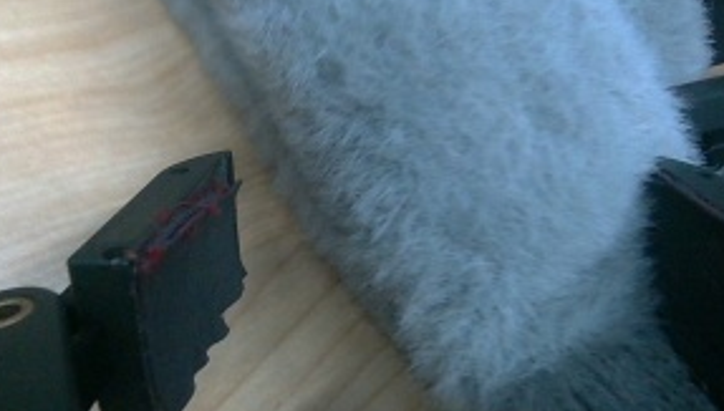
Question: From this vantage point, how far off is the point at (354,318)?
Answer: 115 millimetres

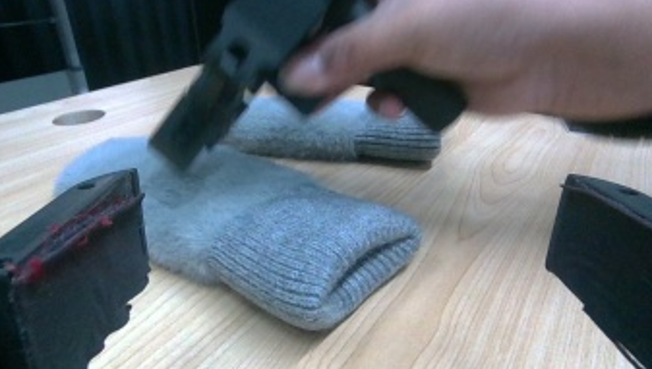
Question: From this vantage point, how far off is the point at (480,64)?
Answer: 166 millimetres

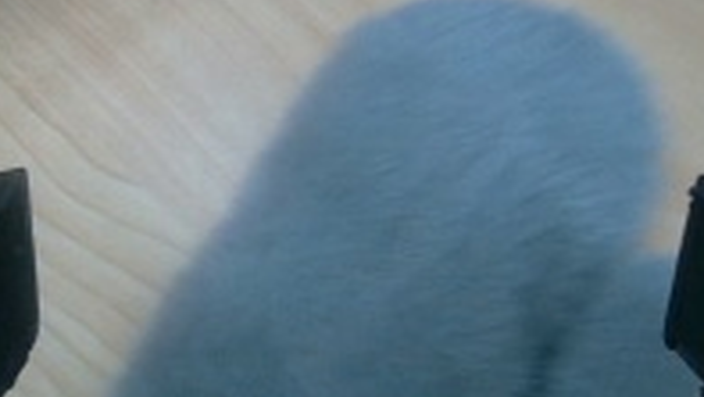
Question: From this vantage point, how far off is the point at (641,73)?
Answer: 213 millimetres

